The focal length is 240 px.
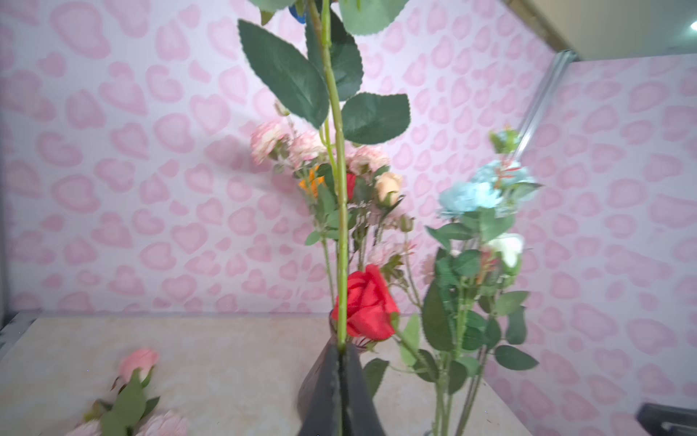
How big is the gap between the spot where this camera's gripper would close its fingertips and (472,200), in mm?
246

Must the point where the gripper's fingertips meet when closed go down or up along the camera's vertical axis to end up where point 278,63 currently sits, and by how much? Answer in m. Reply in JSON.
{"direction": "up", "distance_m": 0.104}

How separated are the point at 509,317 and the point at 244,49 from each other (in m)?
0.429

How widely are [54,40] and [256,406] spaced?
2.207 ft

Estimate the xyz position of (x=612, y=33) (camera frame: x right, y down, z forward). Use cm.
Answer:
(72.0, -45.2, 64.4)

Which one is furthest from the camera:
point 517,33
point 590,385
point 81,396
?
point 517,33

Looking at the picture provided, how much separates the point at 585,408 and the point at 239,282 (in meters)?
0.933

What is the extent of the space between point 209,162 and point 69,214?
26.6 centimetres

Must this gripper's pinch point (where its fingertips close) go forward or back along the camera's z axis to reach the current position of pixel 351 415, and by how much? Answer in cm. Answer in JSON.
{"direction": "back", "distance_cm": 3.3}

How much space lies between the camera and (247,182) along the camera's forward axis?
572 mm

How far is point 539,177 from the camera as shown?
77.0 centimetres

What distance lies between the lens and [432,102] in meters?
0.681

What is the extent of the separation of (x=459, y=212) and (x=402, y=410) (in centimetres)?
51.7

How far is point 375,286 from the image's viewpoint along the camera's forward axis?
0.673ft

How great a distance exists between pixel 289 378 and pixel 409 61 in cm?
76.5

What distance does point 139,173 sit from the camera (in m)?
0.487

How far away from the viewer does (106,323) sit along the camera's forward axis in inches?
20.38

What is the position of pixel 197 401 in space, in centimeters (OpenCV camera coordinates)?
(-26.0, 31.6, 44.9)

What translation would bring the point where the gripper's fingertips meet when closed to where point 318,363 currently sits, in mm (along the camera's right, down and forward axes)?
(-39, 213, 377)

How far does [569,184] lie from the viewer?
70.5 centimetres

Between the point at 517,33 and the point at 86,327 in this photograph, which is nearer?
the point at 86,327

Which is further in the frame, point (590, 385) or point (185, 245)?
point (590, 385)

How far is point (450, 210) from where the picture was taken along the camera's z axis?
297mm

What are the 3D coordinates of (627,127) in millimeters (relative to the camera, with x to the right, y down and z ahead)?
(730, -214, 619)

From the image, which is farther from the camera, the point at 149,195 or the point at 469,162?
the point at 469,162

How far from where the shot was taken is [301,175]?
43.9cm

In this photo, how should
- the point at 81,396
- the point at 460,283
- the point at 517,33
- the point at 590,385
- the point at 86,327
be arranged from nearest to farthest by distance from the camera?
the point at 460,283
the point at 81,396
the point at 86,327
the point at 590,385
the point at 517,33
